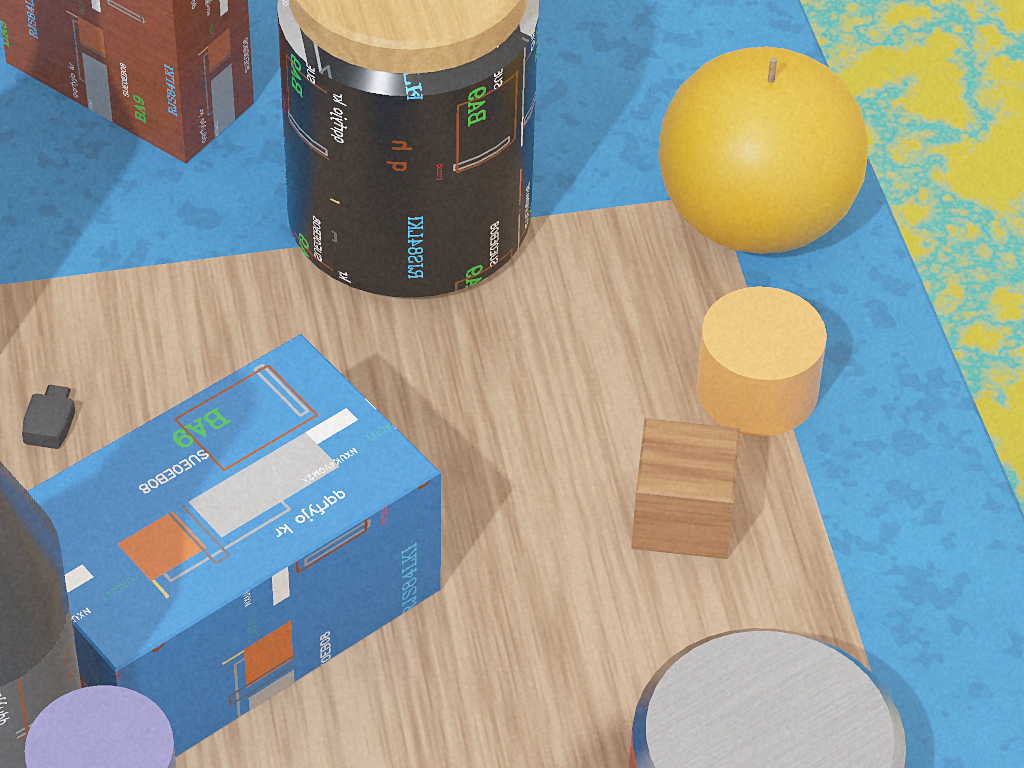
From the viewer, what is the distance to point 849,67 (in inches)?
86.12

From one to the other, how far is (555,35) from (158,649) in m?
0.37

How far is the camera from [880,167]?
2125mm

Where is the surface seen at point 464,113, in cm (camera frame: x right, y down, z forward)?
(-1.6, -9.1, 106.6)

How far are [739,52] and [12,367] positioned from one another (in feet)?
0.92

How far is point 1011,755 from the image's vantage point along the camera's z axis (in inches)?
39.96

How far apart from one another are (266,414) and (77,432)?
104 millimetres

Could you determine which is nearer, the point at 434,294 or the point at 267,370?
the point at 267,370

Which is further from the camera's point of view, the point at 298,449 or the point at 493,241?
the point at 493,241

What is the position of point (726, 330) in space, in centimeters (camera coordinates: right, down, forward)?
(7.4, -1.8, 109.0)

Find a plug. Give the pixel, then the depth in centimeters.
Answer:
(48, 417), 108.8 centimeters

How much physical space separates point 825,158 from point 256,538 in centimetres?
26.0

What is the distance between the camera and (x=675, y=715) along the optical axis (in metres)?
0.98

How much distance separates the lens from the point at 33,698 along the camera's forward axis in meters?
0.90

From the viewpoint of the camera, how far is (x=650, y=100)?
1.21m

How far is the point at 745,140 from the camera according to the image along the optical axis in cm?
110.5

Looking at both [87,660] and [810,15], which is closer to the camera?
[87,660]

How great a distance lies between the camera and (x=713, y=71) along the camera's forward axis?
112.4cm
